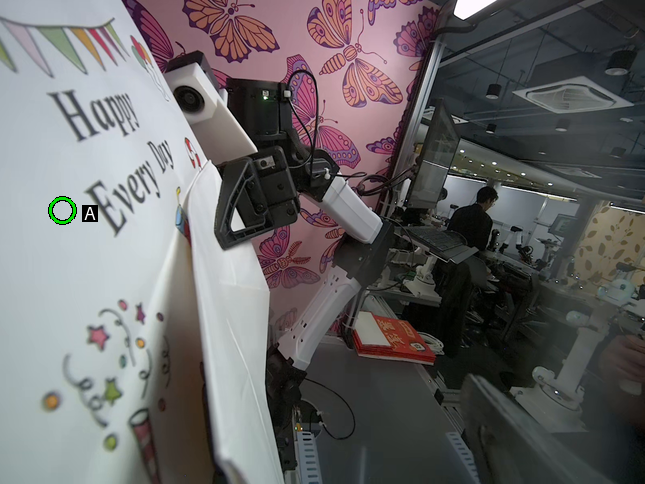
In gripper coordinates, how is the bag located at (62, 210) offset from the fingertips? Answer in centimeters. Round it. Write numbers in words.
Left seven centimetres / up six centimetres / forward zero centimetres.
